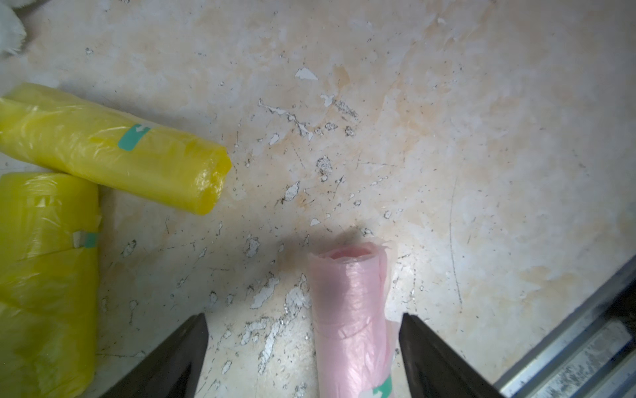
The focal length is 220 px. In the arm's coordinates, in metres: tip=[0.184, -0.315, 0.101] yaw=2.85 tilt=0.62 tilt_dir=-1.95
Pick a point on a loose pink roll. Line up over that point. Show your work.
Loose pink roll: at (349, 310)
Spot straight below the gripper: (301, 283)
Error right in the picture ≈ 0.028 m
Error up in the picture ≈ -0.007 m
Picture right, in the arm's axes = (cos(yaw), sin(yaw)) = (cos(2.85), sin(2.85)) = (-0.958, 0.287)
Picture up, in the arm's axes = (-sin(yaw), cos(yaw)) = (-0.287, -0.958)
Move = error right * picture right + error up * picture up = 0.028 * (-0.958, 0.287) + (-0.007) * (-0.287, -0.958) = (-0.025, 0.015) m
Target = tip + move = (0.184, -0.315) + (-0.025, 0.015) = (0.159, -0.300) m
Distance to move = sqrt((-0.025)^2 + 0.015^2) = 0.029 m
Lined up before the move (within 0.02 m)? 0.029 >= 0.02, so no
